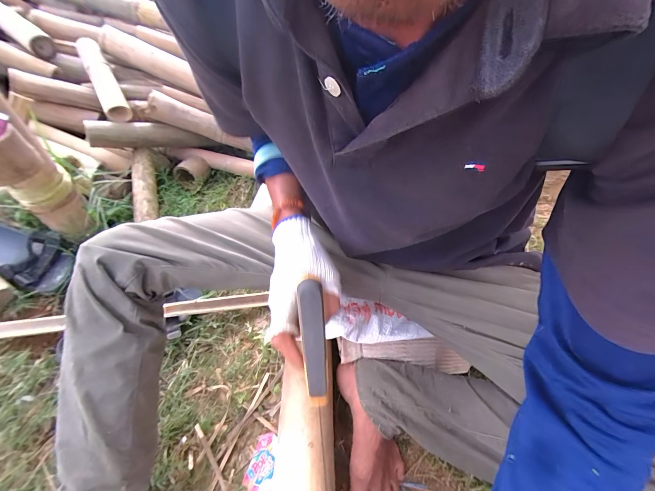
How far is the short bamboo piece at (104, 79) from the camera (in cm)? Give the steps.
Endpoints: (80, 37), (123, 122)
Actual size ~ 26.4 cm
Size in the image = sqrt((123 - 80)**2 + (122 - 37)**2) = 95 px
Focal length ~ 300 px
Distance from the camera = focal length * actual size / size in the image = 300 * 26.4 / 95 = 83.4 cm
